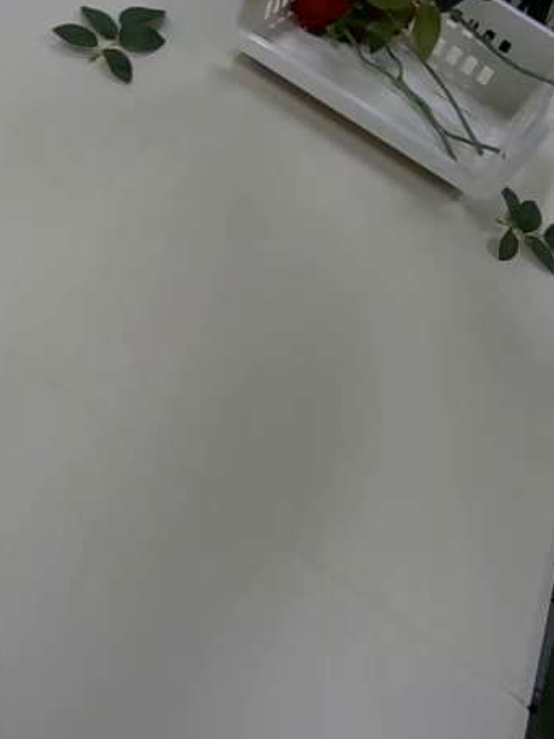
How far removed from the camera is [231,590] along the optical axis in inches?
15.96

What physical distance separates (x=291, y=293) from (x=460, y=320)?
17.2 centimetres

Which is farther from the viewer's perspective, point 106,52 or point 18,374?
point 106,52

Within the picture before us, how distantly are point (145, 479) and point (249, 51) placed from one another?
1.664 ft

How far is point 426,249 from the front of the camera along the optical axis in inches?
25.62

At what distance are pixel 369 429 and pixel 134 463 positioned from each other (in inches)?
7.38

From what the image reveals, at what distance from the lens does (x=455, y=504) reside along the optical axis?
0.498 meters

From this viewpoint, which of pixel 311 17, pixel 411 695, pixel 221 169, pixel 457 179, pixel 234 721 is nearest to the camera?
pixel 234 721

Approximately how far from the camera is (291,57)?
0.682 metres

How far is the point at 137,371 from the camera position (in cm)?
46.3

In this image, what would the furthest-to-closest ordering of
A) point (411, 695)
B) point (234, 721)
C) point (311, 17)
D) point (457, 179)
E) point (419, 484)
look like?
point (311, 17) → point (457, 179) → point (419, 484) → point (411, 695) → point (234, 721)

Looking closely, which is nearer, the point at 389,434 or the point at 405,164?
the point at 389,434

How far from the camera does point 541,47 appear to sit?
78.8 cm

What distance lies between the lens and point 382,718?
15.63 inches

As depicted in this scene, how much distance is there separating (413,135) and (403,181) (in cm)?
4.9

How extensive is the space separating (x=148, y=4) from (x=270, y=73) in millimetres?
165

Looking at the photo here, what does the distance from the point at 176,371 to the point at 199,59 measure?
412mm

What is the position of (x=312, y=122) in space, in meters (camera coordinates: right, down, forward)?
(0.040, -0.277, 0.703)

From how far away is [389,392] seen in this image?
0.534 meters

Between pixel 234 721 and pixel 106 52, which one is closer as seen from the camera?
pixel 234 721

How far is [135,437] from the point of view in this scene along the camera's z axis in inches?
17.18

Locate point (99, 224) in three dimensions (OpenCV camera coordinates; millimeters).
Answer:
(-147, -121, 523)

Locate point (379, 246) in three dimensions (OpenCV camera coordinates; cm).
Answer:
(10.1, -12.3, 62.9)
